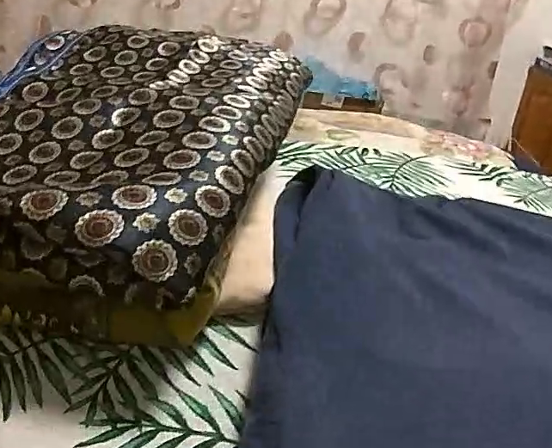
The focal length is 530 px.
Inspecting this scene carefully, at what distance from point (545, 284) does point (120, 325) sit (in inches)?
9.30

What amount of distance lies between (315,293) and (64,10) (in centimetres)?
207.8

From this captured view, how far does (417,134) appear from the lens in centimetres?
146.3

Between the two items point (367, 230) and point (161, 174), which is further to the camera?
point (367, 230)

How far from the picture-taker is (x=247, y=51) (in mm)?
391

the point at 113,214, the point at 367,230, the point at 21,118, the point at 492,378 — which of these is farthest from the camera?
the point at 367,230

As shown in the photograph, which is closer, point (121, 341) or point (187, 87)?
point (121, 341)

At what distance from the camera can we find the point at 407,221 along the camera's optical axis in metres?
0.320

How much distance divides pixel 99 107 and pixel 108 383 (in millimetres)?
140

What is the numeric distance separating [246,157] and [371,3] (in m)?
2.022

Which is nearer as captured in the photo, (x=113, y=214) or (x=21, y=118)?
(x=113, y=214)

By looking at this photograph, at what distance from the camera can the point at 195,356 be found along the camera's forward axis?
0.733ft

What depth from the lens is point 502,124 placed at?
7.546 feet

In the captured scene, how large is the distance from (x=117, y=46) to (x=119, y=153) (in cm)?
15.1

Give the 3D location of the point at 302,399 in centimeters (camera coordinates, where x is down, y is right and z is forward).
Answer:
(6.3, 0.9, 18.4)

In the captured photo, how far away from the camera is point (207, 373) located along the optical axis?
0.215m

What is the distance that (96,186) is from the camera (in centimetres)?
19.1

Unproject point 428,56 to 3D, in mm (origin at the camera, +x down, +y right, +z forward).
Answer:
(-734, 619, 2120)

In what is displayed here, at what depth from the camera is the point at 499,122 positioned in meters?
2.292

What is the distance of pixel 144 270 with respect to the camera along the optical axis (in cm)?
17.7

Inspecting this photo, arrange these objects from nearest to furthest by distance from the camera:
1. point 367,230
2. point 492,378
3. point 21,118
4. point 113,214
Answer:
point 113,214 < point 492,378 < point 21,118 < point 367,230

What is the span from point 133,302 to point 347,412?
8.9 centimetres

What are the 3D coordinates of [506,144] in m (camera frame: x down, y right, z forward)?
(-0.417, 1.067, 2.344)
